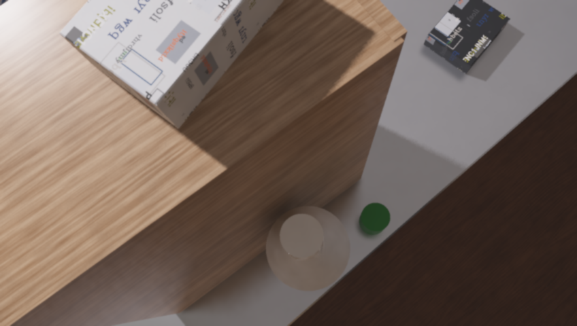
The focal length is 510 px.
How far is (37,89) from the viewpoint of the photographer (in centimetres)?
29.8

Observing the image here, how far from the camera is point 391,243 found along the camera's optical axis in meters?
1.314

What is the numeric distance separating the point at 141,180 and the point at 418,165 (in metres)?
0.451

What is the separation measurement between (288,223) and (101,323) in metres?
0.179

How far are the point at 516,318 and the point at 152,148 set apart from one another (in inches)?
47.99

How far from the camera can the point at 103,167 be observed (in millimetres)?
284

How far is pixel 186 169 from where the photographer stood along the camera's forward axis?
11.02 inches

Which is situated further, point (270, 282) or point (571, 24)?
point (571, 24)

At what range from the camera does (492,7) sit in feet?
2.205

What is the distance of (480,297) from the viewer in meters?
1.267

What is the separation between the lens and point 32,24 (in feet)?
1.012

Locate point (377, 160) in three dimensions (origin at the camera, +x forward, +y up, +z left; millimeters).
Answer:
(663, 3, -115)

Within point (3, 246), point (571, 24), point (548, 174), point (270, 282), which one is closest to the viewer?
point (3, 246)

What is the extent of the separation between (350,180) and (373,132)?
0.560 ft

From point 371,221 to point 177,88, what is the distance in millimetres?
394

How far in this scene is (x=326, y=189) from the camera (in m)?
0.552

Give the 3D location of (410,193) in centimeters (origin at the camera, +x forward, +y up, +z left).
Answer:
(65.0, -3.9, -15.6)

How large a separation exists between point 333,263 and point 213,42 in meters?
0.237

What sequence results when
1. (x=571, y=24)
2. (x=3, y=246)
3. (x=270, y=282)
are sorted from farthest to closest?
(x=571, y=24) → (x=270, y=282) → (x=3, y=246)

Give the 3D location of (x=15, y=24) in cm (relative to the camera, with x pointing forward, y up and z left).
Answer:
(30.9, 8.4, 16.6)

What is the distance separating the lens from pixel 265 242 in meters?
0.595

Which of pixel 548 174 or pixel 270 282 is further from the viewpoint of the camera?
pixel 548 174
